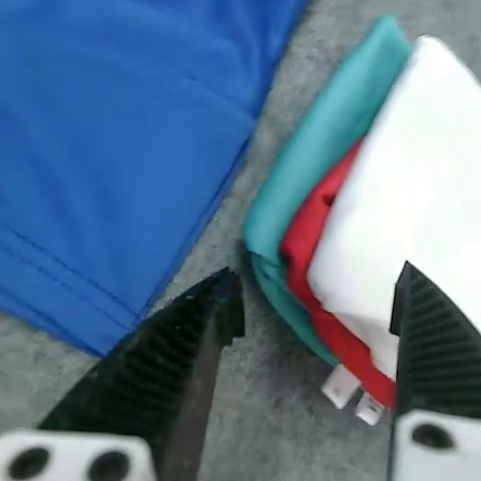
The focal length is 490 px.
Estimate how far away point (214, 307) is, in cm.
11.7
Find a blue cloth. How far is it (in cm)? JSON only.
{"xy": [103, 88], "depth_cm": 17.8}
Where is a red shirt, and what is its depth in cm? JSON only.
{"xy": [297, 246], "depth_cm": 18.7}
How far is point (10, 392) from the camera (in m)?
0.167
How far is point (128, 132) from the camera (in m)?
0.184
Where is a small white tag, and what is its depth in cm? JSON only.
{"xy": [342, 384], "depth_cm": 23.9}
